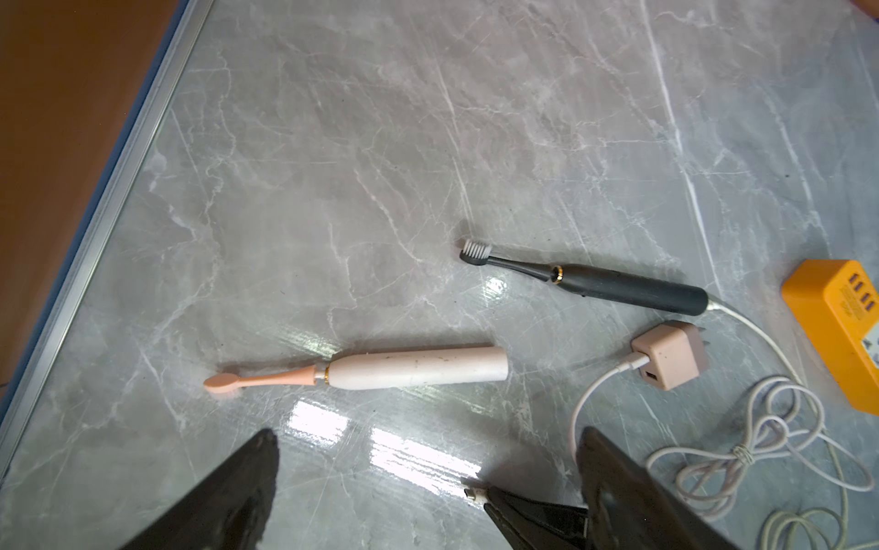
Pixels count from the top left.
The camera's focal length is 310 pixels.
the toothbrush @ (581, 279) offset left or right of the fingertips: Right by 12.2 cm
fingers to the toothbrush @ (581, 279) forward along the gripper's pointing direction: 15.6 cm
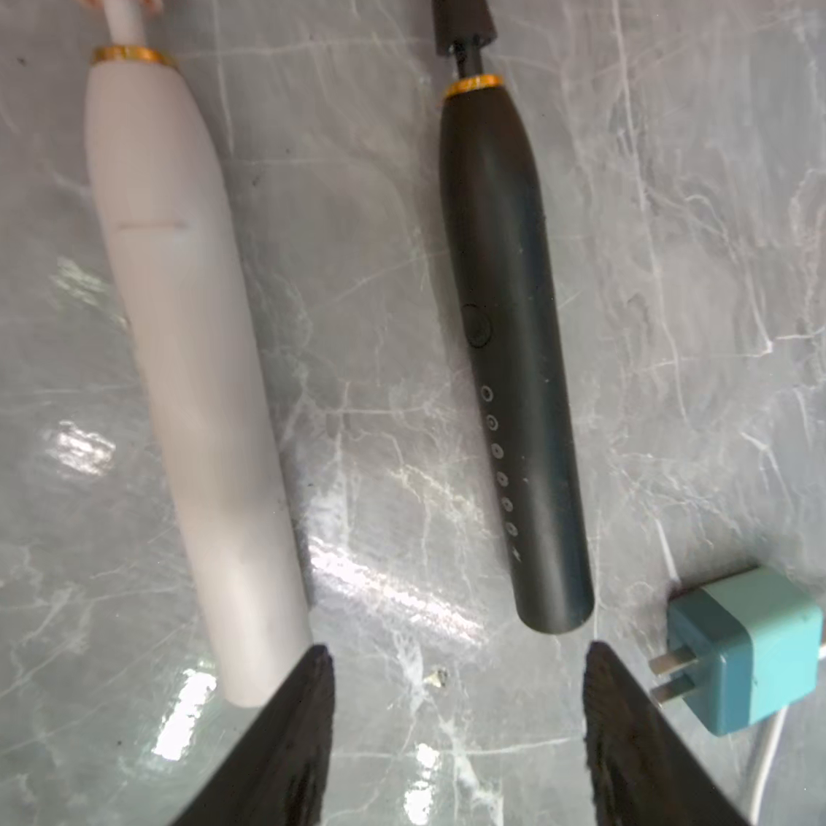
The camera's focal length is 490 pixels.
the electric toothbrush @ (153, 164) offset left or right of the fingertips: Left by 5.7 cm
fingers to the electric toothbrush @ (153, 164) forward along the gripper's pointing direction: 3.7 cm
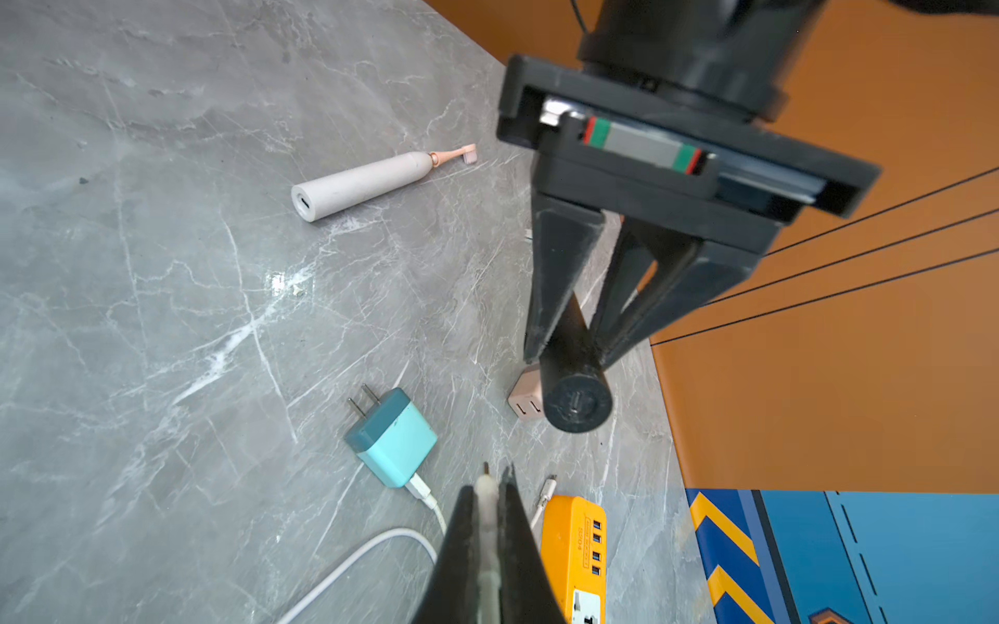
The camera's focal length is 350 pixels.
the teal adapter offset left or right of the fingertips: Left by 6.2 cm
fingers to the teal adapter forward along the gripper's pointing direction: 10.0 cm
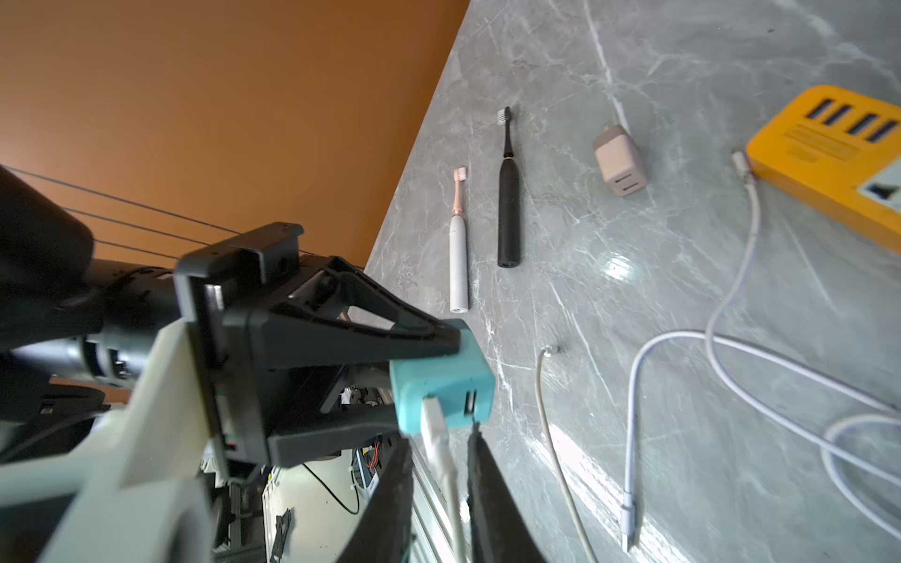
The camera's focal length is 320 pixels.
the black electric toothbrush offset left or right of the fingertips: Right by 8.0 cm
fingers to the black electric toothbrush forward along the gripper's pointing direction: 33.2 cm
